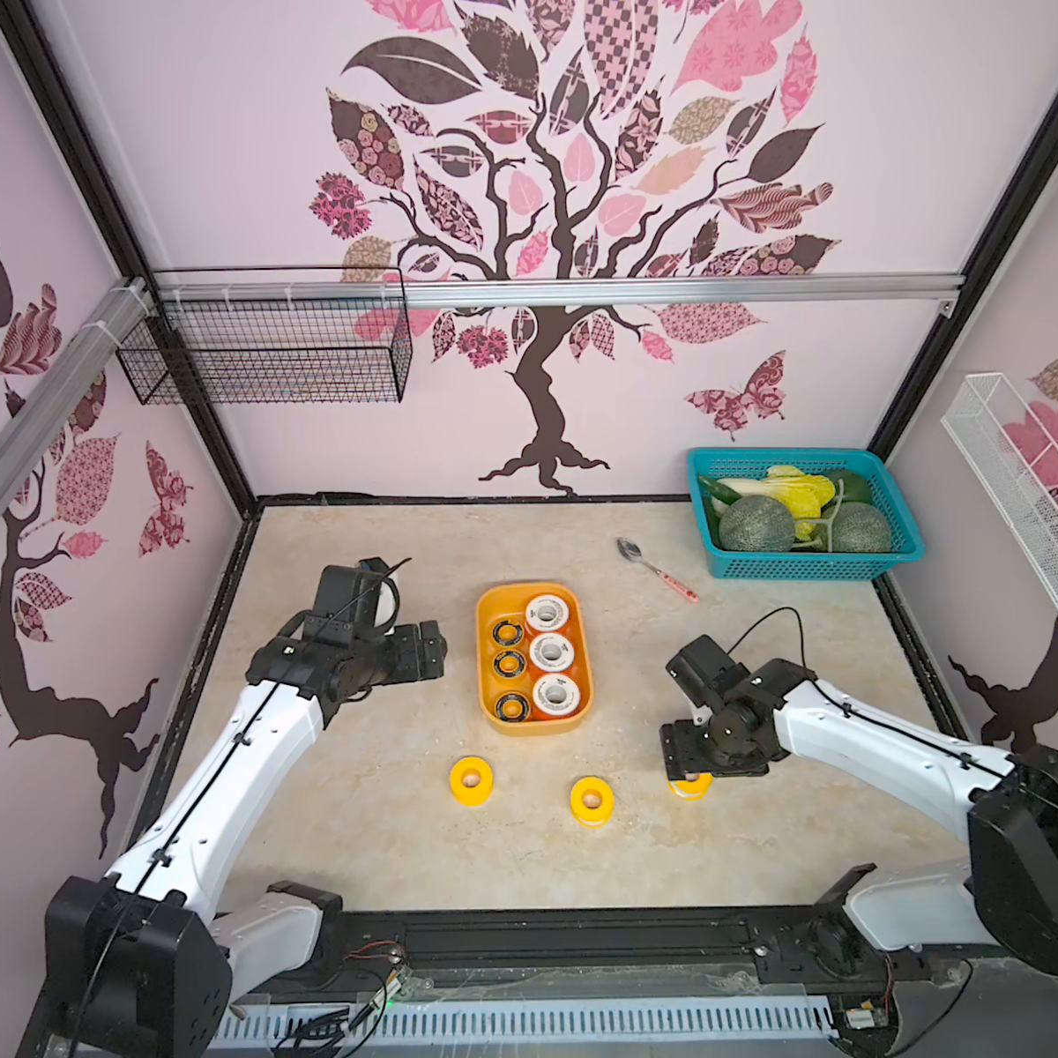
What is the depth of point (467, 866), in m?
0.826
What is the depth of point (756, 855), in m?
0.828
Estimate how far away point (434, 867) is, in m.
0.827
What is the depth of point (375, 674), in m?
0.677
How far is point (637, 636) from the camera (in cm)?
104.3
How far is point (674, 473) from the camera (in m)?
1.245
